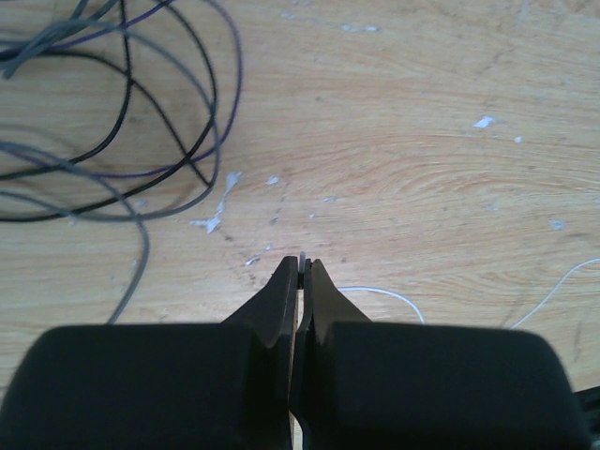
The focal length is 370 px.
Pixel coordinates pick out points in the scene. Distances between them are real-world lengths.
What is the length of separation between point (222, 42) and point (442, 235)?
193 millimetres

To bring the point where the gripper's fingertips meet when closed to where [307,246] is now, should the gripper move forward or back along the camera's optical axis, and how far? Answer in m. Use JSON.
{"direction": "forward", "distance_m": 0.084}

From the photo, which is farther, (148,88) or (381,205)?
(381,205)

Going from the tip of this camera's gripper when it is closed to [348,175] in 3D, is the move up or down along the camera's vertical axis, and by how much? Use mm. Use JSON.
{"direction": "up", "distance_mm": 48}

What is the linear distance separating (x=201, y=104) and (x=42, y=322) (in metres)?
0.147

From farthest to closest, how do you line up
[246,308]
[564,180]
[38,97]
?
[564,180] → [38,97] → [246,308]

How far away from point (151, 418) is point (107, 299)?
0.201m

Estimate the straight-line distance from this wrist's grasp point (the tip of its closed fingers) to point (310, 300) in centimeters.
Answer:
5.5

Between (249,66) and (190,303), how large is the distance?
0.465ft

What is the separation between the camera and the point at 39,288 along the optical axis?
0.192 m

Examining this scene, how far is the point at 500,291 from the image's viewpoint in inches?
11.46

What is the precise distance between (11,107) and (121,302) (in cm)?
11.2

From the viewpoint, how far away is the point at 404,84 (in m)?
0.234

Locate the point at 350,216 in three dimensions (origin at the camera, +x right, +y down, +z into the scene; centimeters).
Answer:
(3.3, -0.4, 23.9)

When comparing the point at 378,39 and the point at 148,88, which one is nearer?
the point at 148,88

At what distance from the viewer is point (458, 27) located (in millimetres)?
238

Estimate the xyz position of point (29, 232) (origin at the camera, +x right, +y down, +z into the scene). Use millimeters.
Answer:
(-139, 5, 186)

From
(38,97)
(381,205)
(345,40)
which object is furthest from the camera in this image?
(381,205)

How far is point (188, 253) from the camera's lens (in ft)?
0.697

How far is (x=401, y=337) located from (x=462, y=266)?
269 mm

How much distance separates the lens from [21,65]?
0.565 feet

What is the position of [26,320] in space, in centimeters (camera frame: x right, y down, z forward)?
(-14.6, 5.3, 19.2)

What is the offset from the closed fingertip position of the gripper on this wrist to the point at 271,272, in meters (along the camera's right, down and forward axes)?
(-0.011, 0.014, 0.080)

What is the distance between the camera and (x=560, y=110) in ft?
0.908

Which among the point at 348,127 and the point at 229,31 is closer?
the point at 229,31

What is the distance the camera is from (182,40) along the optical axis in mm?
191

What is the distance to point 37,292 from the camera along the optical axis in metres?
0.192
